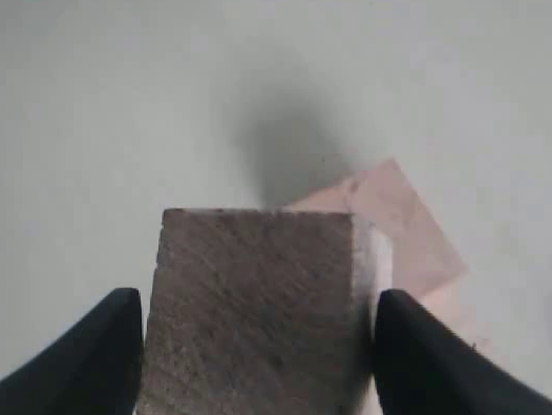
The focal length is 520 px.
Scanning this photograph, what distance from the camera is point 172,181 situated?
15.36 inches

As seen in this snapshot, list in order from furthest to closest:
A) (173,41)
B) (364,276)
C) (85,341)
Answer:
1. (173,41)
2. (364,276)
3. (85,341)

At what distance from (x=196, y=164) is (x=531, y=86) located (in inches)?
10.62

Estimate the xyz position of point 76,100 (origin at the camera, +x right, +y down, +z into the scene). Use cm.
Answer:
(-16.1, -8.6, 40.8)

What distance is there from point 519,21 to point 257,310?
0.416 m

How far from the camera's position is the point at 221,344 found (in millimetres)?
114

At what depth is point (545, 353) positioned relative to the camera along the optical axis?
35.9cm

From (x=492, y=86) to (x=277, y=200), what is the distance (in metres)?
0.194

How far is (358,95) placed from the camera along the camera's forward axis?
412mm

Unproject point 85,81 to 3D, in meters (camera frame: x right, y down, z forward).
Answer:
(-0.155, -0.102, 0.413)

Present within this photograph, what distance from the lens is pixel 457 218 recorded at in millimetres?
384

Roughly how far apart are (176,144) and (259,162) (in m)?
0.066

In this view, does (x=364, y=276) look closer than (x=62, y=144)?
Yes

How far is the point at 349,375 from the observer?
0.106 meters

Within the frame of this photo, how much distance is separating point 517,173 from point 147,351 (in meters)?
0.350

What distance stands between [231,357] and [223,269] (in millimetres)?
19

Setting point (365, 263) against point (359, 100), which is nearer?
point (365, 263)

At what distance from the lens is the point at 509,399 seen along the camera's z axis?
3.06 inches

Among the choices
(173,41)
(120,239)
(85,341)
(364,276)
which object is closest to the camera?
(85,341)

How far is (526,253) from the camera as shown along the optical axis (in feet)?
1.239

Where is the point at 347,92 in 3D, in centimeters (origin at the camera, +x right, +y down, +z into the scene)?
(5.7, -9.1, 41.2)

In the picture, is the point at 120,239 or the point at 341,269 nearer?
the point at 341,269

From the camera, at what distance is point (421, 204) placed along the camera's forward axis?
306 millimetres
